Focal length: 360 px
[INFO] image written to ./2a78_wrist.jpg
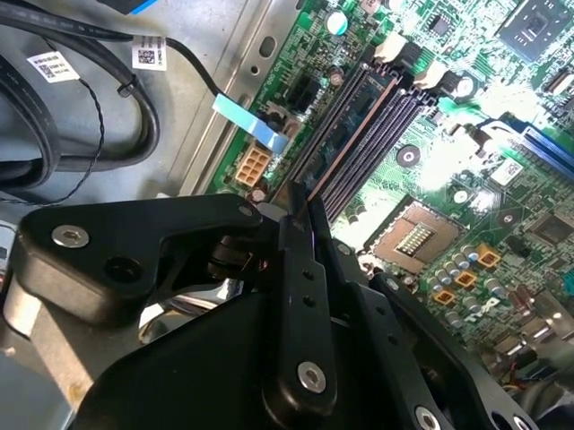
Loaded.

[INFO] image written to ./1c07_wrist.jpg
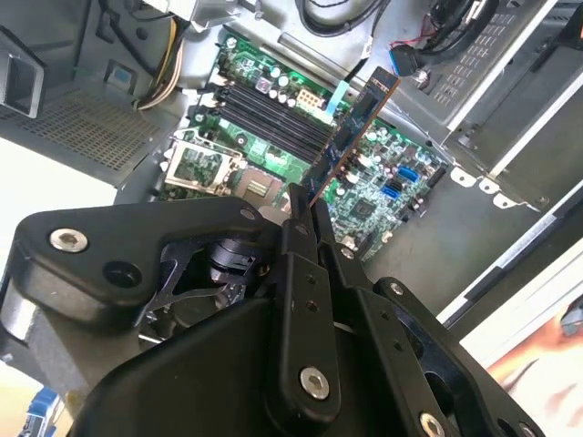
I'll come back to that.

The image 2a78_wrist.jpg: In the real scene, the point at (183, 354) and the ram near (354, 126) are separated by 5.1 inches, point to point.
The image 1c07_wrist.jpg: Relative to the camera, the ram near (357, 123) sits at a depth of 5.5 inches.
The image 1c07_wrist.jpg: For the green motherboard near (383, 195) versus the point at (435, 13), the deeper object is the green motherboard near (383, 195).
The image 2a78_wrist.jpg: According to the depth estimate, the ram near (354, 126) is 6.5 inches from the camera.
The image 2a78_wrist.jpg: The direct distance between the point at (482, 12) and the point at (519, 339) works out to 8.7 inches.
